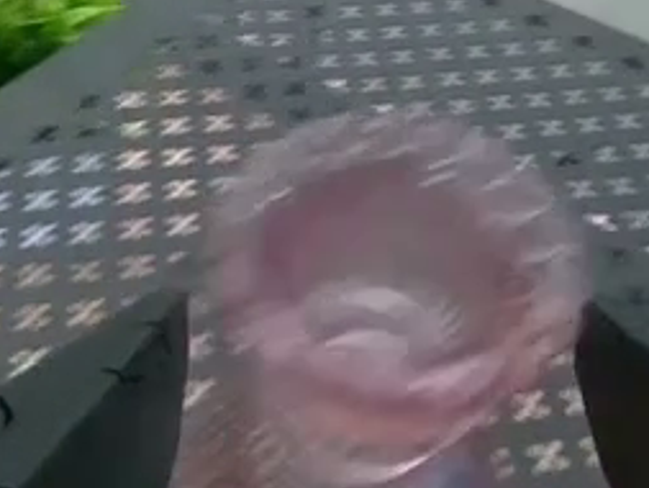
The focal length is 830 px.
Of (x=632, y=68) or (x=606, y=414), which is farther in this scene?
(x=632, y=68)

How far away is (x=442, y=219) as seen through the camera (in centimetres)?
9.7

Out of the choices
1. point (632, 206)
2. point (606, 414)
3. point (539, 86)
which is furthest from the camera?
point (539, 86)

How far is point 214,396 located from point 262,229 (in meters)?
0.083

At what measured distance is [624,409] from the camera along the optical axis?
0.303ft

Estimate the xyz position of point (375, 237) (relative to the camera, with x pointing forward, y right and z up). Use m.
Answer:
(0.097, 0.006, 0.001)

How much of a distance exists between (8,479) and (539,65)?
21.1cm

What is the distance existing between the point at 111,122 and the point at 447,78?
0.094 metres

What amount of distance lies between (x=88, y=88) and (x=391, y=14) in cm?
9.4

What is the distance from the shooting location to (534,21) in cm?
25.9

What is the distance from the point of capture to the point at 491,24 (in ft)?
0.834

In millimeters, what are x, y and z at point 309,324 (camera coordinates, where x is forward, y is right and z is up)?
(93, -2, -9)

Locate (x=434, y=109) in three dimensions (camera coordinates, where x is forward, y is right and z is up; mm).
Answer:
(228, 30, 37)

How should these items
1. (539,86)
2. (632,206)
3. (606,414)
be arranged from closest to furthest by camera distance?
(606,414), (632,206), (539,86)

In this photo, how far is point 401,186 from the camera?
97 millimetres

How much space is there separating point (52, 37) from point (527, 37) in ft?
0.493

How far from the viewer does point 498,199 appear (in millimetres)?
97

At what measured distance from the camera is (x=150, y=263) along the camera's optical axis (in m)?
0.190

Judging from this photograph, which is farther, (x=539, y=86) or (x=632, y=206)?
(x=539, y=86)

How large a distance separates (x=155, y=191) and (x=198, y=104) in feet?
0.108

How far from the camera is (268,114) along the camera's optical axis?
22.3 cm

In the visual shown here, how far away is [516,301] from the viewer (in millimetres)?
91
